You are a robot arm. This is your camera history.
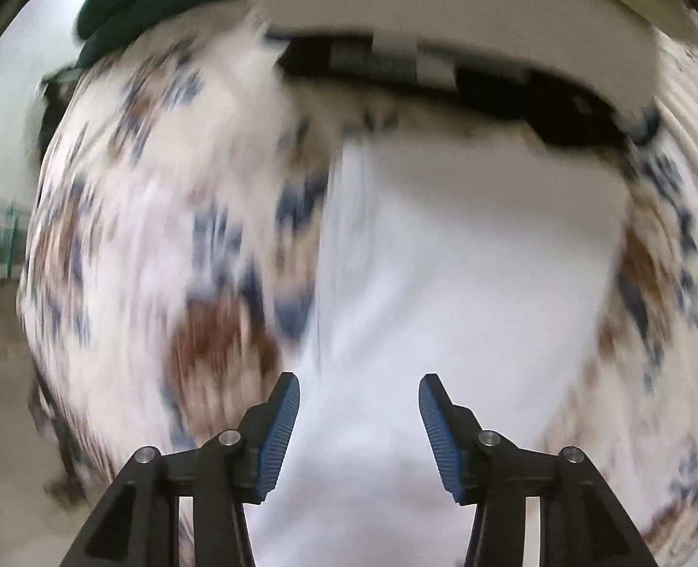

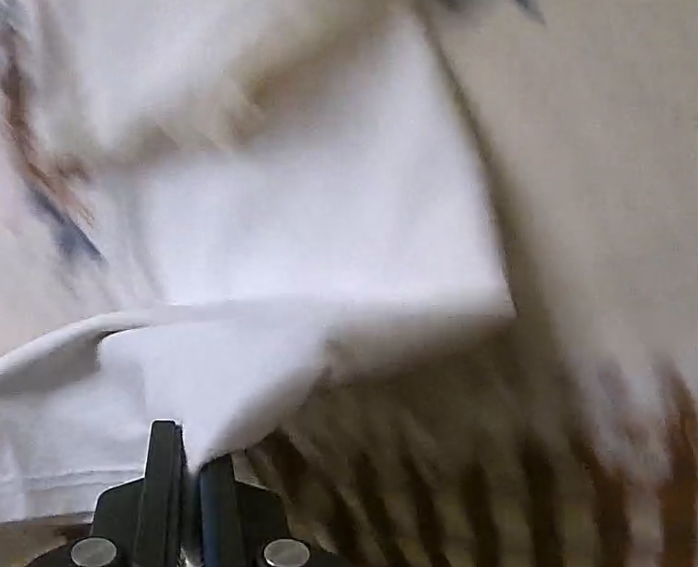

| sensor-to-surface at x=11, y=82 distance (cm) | 36.8 |
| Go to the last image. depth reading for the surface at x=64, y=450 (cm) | 13.7 |
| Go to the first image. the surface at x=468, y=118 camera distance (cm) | 21.6 |
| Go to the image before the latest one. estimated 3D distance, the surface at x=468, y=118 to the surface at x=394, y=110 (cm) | 6.6 |
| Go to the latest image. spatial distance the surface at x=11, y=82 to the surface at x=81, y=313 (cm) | 19.5 |
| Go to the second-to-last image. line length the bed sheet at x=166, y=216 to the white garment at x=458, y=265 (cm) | 29.7 |
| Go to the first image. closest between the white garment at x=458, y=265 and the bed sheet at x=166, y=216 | white garment |
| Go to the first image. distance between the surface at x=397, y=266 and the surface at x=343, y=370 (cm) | 8.9 |
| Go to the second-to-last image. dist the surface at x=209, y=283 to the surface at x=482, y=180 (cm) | 25.5 |
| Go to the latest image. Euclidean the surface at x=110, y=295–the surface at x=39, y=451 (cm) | 23.9 |
